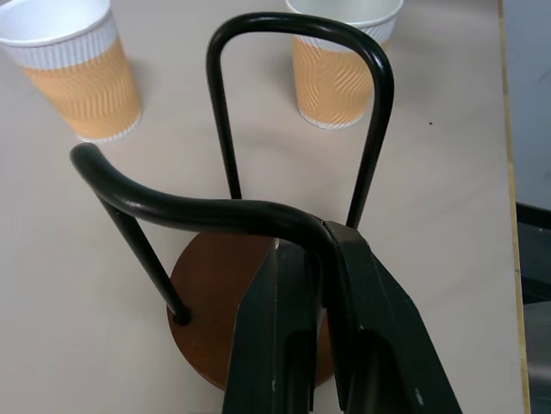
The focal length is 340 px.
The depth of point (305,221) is 7 cm.
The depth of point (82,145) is 8 cm.
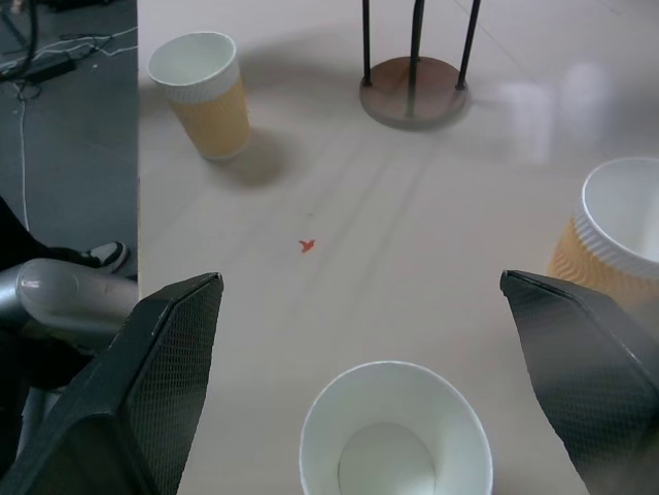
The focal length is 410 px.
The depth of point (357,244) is 31 cm.
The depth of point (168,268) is 31 cm.
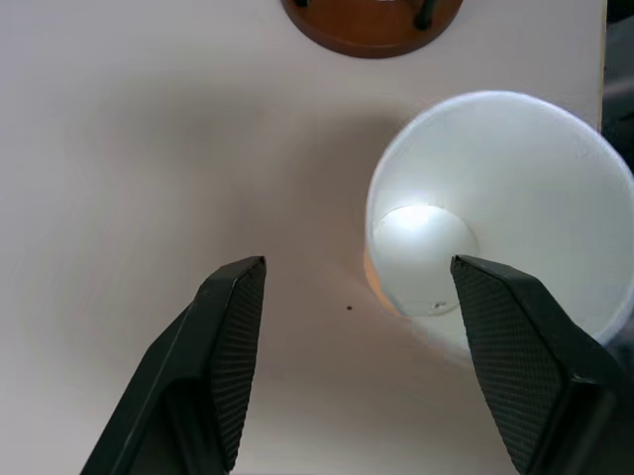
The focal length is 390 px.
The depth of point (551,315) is 7 cm.
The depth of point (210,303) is 7 cm.
